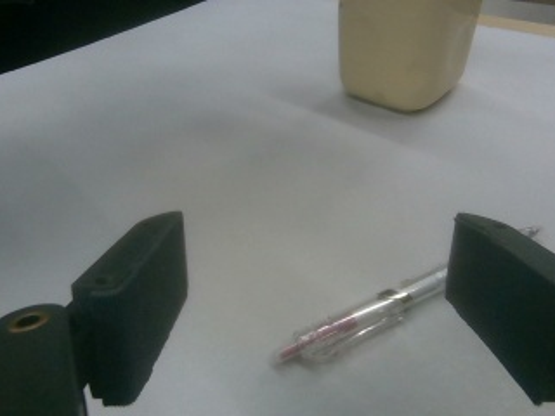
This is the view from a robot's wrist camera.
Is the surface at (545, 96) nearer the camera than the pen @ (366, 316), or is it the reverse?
pen @ (366, 316)
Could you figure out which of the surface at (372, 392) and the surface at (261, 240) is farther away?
surface at (261, 240)
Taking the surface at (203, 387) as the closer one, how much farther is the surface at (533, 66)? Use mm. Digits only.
170
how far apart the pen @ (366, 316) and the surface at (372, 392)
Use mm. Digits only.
31
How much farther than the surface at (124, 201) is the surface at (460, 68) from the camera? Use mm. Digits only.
40
